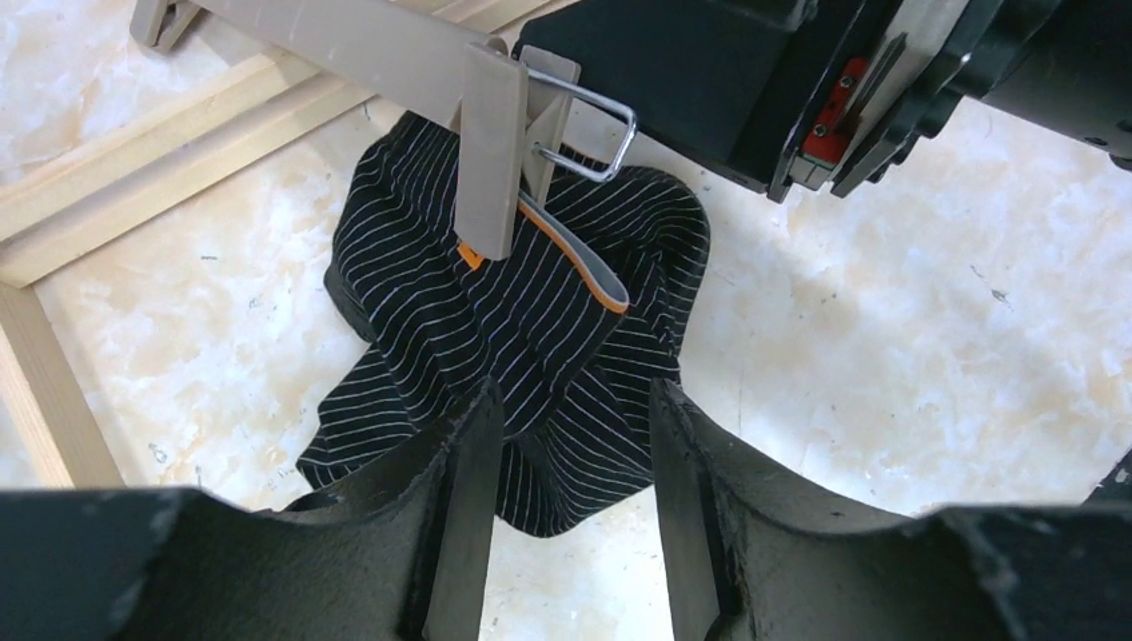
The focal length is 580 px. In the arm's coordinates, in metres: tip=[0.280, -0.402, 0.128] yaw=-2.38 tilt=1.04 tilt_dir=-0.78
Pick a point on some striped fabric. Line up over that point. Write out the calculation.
Striped fabric: at (390, 279)
Going straight down, the gripper lands at: (589, 405)
Gap right in the image: about -0.057 m
Gap up in the image: about 0.035 m
Image right, in the arm's axes = (cos(yaw), sin(yaw)) = (cos(-2.38), sin(-2.38)) = (-0.724, -0.690)
Image up, in the arm's axes = (-sin(yaw), cos(yaw)) = (0.690, -0.724)
Move = gap right * image right + gap up * image up = -0.057 * (-0.724, -0.690) + 0.035 * (0.690, -0.724) = (0.065, 0.014) m
Target = tip + move = (0.280, -0.402) + (0.065, 0.014) = (0.345, -0.388) m
Distance to move = sqrt(0.065^2 + 0.014^2) = 0.066 m
Lined up already (within 0.02 m)? 0.066 >= 0.02, so no
